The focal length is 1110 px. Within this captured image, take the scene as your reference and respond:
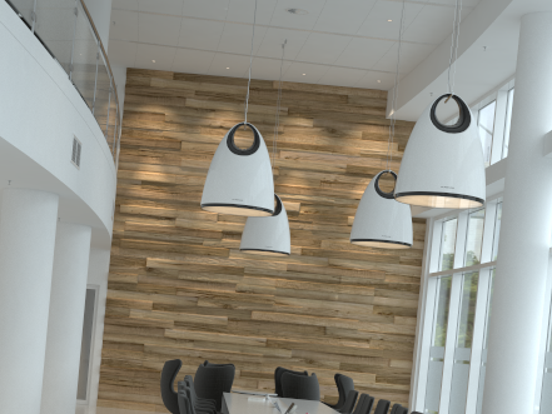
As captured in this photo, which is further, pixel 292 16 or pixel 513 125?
pixel 292 16

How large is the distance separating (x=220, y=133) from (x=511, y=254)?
8.89 metres

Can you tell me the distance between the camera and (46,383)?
16480 millimetres

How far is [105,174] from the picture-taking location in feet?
52.9

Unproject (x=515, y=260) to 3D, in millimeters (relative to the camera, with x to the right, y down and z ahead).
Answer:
(3100, 711, 14642)

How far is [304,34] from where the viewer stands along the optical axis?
62.4ft

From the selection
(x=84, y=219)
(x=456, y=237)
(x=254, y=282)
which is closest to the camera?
(x=84, y=219)

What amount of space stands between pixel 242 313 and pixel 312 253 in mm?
1814

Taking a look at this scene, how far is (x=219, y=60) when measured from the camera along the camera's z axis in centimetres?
2121

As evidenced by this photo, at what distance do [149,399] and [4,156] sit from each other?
11729 mm

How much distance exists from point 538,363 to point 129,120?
10.2 m

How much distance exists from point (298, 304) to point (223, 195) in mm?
9263

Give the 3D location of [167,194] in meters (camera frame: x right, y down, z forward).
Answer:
(-2.15, -0.24, 22.08)

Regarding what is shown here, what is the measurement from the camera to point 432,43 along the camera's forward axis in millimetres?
18899

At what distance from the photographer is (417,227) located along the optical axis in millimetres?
22105

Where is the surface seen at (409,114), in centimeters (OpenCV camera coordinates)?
(253, -172, 2179)

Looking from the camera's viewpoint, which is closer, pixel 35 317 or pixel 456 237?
pixel 35 317

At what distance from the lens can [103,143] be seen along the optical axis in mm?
15381

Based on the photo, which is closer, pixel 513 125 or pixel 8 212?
pixel 8 212

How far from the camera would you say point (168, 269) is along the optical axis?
21.9 metres

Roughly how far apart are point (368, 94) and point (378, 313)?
4.28 m

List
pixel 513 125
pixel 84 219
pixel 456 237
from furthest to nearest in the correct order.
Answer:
pixel 456 237
pixel 84 219
pixel 513 125

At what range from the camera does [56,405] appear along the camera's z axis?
54.0ft
